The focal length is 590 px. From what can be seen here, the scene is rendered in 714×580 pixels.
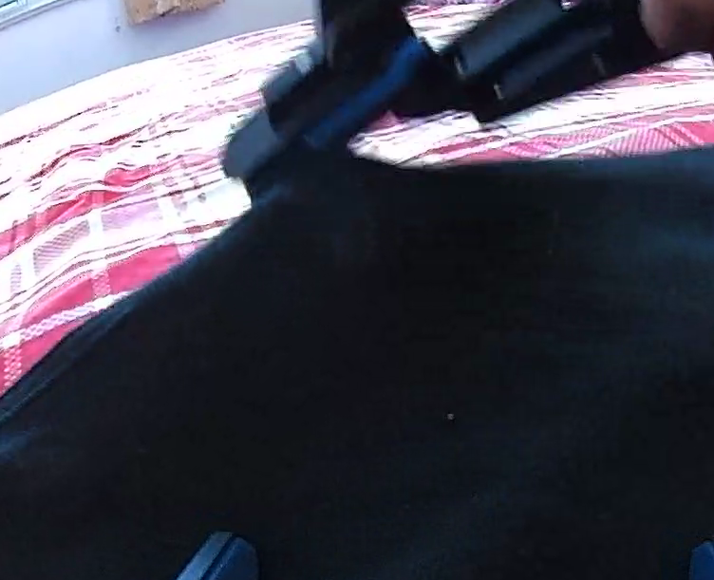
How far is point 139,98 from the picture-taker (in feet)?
2.21

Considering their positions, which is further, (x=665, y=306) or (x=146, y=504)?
(x=665, y=306)

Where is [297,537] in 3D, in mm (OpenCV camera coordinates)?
(-13, 49, 110)

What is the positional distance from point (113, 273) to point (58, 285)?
3.0 cm

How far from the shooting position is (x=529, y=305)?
14.6cm

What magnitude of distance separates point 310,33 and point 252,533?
1056mm

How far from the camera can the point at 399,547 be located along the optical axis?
103mm

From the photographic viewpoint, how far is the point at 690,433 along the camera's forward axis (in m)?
0.11

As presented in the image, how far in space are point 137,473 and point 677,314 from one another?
0.14m

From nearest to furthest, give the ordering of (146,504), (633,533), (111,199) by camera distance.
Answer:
1. (633,533)
2. (146,504)
3. (111,199)

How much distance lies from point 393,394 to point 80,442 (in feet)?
0.26

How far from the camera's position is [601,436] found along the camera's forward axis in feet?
0.37

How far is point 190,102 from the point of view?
1.833ft

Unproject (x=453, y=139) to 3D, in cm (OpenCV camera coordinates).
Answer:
(5.0, -8.4, 30.9)

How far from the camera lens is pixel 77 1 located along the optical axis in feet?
5.95

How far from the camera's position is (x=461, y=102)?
0.522ft

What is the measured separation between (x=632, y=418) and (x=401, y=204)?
0.09 m

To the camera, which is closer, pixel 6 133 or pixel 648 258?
pixel 648 258

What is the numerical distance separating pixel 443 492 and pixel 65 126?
2.287ft

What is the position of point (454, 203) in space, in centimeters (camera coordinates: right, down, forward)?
(2.7, -2.5, 16.4)

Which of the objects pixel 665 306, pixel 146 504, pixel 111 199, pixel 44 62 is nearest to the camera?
pixel 146 504

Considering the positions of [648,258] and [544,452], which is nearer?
[544,452]

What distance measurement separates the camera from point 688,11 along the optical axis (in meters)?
0.08
